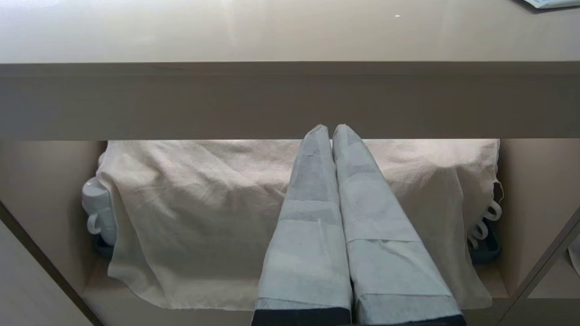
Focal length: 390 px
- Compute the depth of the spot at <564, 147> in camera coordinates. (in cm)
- 55.4 cm, roughly.
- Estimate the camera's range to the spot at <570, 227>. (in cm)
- Around 56.2 cm.
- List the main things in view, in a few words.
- gripper fingers, pale cloth, white cups, blue tray or rack, cabinet or counter
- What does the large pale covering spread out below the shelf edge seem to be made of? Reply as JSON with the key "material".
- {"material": "fabric"}
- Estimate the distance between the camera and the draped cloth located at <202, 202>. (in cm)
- 71.2 cm.
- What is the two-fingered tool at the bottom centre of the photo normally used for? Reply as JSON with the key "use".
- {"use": "gripping and picking up objects"}
